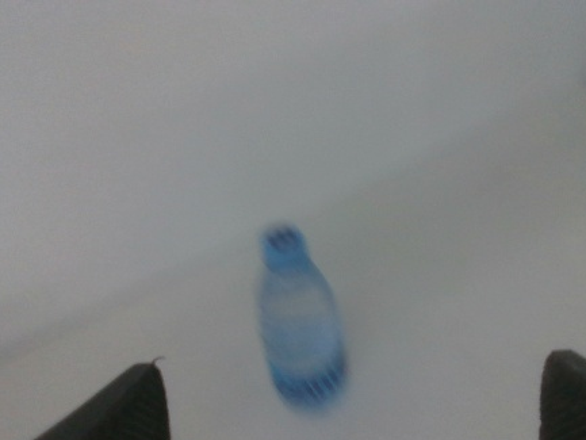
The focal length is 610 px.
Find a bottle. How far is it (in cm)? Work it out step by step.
Position in the image: (301, 377)
Edges: (260, 326), (336, 307)
Size in pixels = sqrt((336 - 260)**2 + (326 - 307)**2) = 78 px
Real size ~ 5.8 cm
Depth = focal length * real size / size in pixels = 610 * 5.8 / 78 = 45.4 cm
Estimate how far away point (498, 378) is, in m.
0.517
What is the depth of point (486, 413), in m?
0.494
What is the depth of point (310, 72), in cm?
59.5
